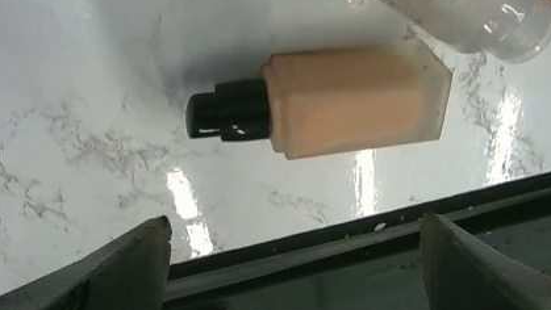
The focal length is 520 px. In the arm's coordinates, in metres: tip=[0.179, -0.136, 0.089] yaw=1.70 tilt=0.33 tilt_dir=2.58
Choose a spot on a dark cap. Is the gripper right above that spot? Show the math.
Dark cap: pixel (234, 113)
Where the gripper would land: (263, 126)
Gap right in the image ≈ -0.010 m
Gap up in the image ≈ 0.005 m
Image right, in the arm's axes = (cos(yaw), sin(yaw)) = (cos(1.70), sin(1.70)) = (-0.129, 0.992)
Image up, in the arm's axes = (-sin(yaw), cos(yaw)) = (-0.992, -0.129)
Move = gap right × image right + gap up × image up = -0.010 × (-0.129, 0.992) + 0.005 × (-0.992, -0.129) = (-0.004, -0.011) m
Goal = tip + move = (0.179, -0.136) + (-0.004, -0.011) = (0.175, -0.147) m
Length of the move = √((-0.004)² + (-0.011)²) = 0.012 m
Lined up (within 0.02 m)? 0.012 < 0.02, so yes
